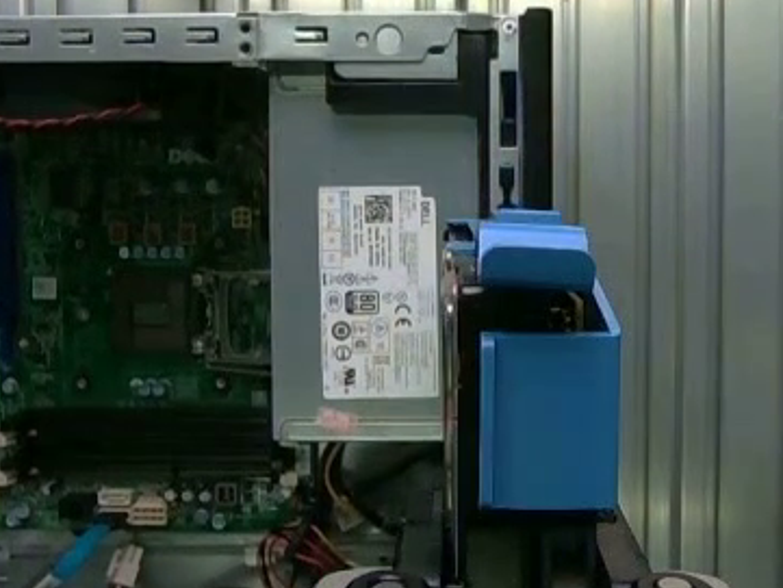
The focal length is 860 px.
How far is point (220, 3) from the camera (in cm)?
46.5
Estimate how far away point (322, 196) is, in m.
0.311
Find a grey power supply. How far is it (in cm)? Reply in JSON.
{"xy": [378, 289], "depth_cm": 31.2}
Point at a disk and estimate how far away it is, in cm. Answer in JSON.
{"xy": [532, 361], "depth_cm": 12.3}
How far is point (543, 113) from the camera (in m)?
0.300
